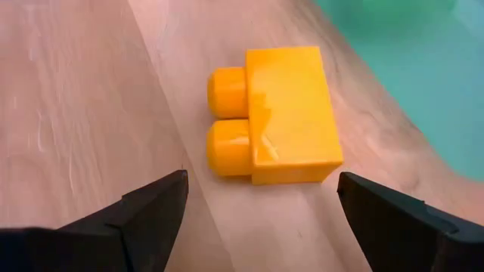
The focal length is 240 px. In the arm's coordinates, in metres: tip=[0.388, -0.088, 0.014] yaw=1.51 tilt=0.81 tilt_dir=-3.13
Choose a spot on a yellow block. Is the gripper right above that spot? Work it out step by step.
Yellow block: at (276, 113)
Spot straight below the gripper: (267, 178)
Error right in the image ≈ 0.005 m
Error up in the image ≈ 0.027 m
Image right, in the arm's axes = (cos(yaw), sin(yaw)) = (cos(1.51), sin(1.51)) = (0.061, 0.998)
Image up, in the arm's axes = (-sin(yaw), cos(yaw)) = (-0.998, 0.061)
Move = error right × image right + error up × image up = 0.005 × (0.061, 0.998) + 0.027 × (-0.998, 0.061) = (-0.027, 0.007) m
New position = tip + move = (0.388, -0.088) + (-0.027, 0.007) = (0.361, -0.081) m
Length of the move = √((-0.027)² + 0.007²) = 0.028 m
Lined up (within 0.02 m)? 0.028 ≥ 0.02, so no
